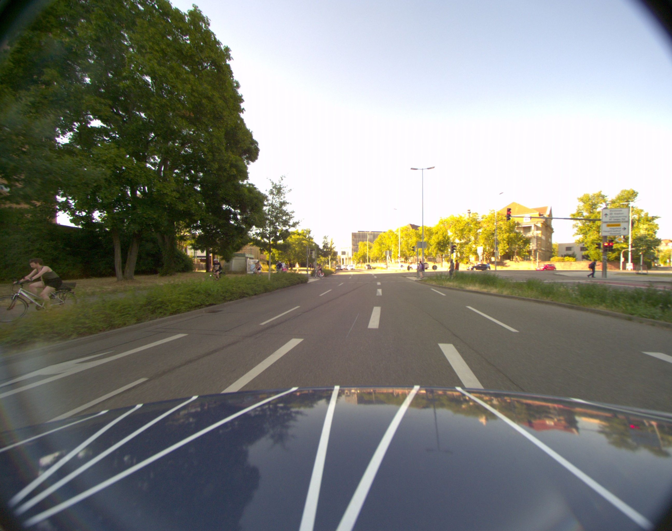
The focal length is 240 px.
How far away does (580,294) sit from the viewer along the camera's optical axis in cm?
770

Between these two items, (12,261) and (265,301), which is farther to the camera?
(12,261)

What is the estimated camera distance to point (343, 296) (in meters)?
12.9

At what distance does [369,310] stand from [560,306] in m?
6.34

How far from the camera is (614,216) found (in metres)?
20.4

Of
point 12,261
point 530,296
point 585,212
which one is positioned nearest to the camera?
point 530,296

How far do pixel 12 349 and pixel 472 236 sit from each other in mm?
86446

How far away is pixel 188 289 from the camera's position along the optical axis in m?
9.12

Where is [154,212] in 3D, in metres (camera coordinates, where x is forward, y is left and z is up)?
(12.96, 10.03, 3.05)

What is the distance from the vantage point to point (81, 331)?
565cm

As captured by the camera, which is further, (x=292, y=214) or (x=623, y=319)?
(x=292, y=214)

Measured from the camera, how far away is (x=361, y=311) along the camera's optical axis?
8.64m

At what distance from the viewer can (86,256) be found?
2083 cm

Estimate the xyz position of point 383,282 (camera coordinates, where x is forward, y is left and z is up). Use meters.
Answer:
(20.89, -4.10, -1.29)

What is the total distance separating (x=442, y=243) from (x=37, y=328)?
7182 cm

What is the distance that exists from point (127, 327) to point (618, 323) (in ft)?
41.6

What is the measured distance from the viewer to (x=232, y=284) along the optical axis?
423 inches

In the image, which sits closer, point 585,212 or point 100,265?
point 100,265

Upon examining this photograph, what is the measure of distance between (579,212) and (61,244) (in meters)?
105

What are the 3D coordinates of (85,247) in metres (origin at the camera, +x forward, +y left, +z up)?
(20.84, 22.19, 1.81)

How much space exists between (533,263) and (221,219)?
8230cm

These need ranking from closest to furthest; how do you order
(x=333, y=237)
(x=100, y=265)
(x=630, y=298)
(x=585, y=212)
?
(x=630, y=298) < (x=100, y=265) < (x=333, y=237) < (x=585, y=212)

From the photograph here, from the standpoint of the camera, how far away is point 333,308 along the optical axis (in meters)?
9.33
